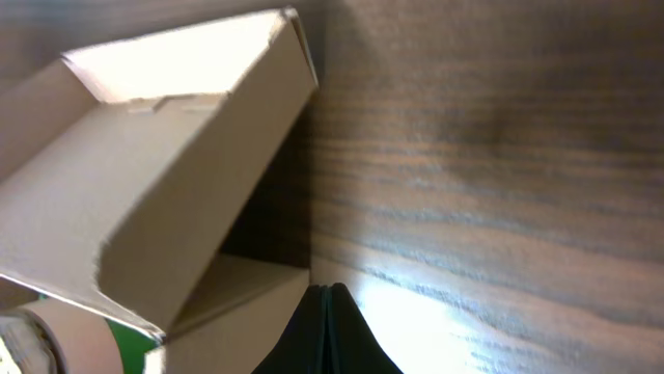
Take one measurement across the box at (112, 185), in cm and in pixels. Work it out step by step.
True size: about 14.2 cm
Opposite edges: (58, 297), (189, 27)
Apparent size = sqrt((189 - 58)^2 + (297 - 27)^2) = 300 px
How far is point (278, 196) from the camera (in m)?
0.201
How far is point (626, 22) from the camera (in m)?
0.131
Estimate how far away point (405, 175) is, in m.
0.169
